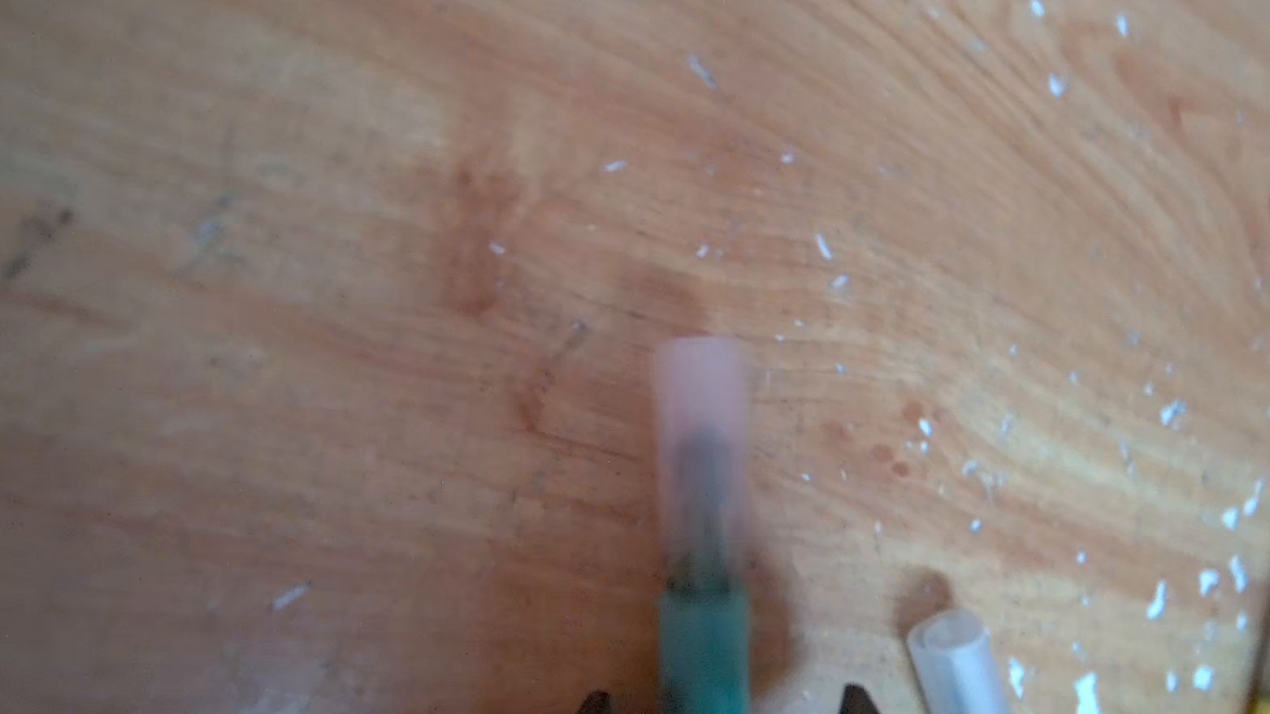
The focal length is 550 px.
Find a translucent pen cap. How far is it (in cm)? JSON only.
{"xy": [947, 640], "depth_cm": 10.9}
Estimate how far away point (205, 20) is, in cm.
8.5
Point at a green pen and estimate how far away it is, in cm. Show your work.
Pixel: (714, 687)
Opposite edges: (660, 625), (749, 625)
Size in pixels = 749 - 660 = 89 px
Physical size: about 1.6 cm
Depth = focal length * physical size / size in pixels = 550 * 1.6 / 89 = 9.9 cm
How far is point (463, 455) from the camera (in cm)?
9.3
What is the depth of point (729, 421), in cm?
10.5
